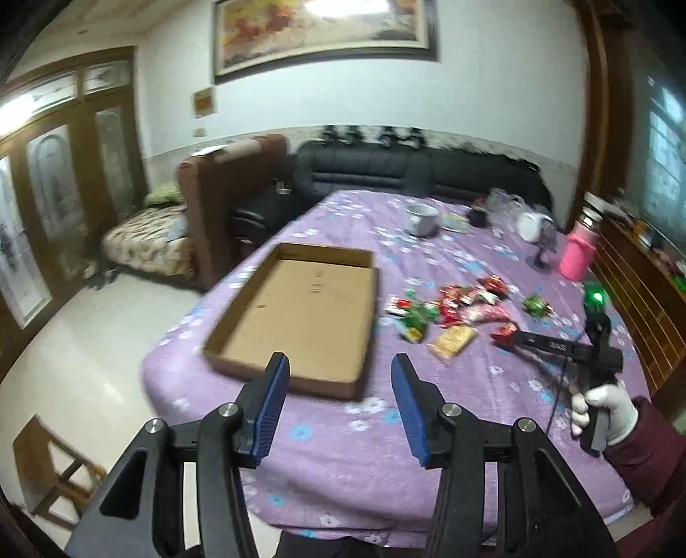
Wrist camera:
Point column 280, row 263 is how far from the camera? 0.53 metres
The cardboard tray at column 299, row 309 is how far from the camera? 0.41 metres
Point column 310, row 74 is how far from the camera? 1.47 metres
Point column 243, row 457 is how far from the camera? 0.06 metres
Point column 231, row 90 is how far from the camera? 1.65 metres
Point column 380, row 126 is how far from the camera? 1.59 metres
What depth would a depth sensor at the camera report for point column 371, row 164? 1.54 metres
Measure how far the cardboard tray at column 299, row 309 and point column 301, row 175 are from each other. 1.54 metres
